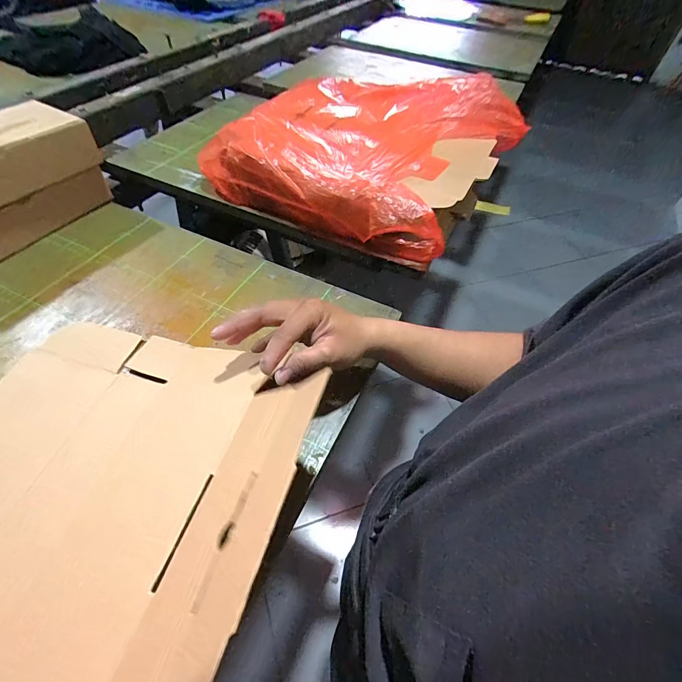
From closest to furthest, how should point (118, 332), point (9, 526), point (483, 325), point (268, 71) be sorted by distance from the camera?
point (9, 526) → point (118, 332) → point (268, 71) → point (483, 325)

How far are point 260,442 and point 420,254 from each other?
0.347 m

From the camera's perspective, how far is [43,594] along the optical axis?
252mm

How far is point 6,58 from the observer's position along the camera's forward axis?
91.7 cm

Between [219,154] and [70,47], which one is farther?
[70,47]

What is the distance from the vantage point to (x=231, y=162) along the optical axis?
537mm

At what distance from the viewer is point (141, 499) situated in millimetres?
283

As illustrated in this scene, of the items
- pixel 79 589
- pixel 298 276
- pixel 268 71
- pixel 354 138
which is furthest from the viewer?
pixel 268 71

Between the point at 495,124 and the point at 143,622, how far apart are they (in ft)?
2.463

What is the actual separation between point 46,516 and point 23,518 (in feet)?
0.069

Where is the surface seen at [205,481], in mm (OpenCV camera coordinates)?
(-105, 108, 282)

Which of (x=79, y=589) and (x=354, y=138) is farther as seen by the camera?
(x=354, y=138)

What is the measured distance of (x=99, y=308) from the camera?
43.3cm

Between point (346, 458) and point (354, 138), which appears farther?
point (346, 458)

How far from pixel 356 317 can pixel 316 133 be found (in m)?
0.419

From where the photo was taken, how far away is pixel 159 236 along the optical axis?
50.2 centimetres

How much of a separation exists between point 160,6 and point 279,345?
5.862 feet

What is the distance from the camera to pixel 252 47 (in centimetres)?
103.5

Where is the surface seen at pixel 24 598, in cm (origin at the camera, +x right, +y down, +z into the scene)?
(-21.9, 17.9, 25.3)

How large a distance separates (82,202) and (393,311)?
46.3 centimetres

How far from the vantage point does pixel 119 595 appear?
0.793ft

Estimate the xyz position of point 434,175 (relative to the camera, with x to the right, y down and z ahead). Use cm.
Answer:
(13.6, -24.1, 53.1)

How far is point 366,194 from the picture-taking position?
43.9 cm
